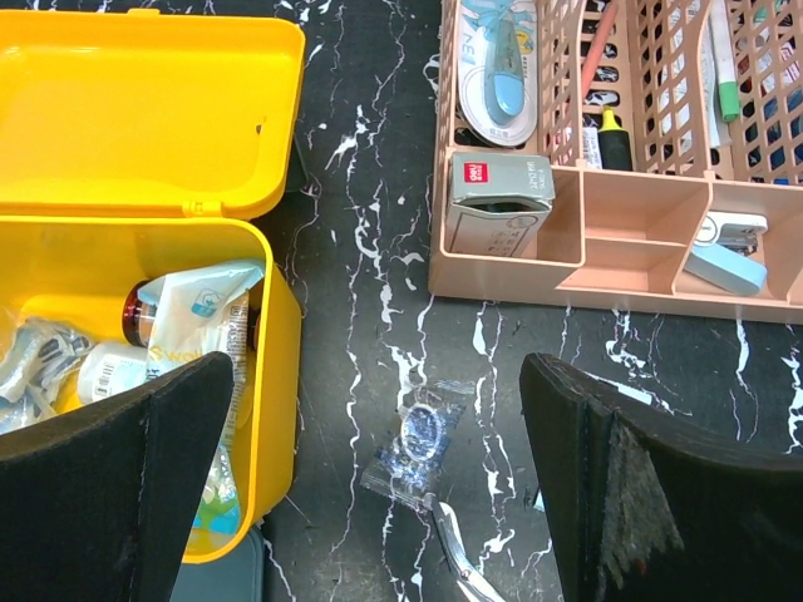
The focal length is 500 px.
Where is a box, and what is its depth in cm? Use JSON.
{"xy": [499, 193], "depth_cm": 25.7}
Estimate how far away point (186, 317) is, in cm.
26.4
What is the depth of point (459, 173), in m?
0.262
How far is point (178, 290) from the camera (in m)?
0.259
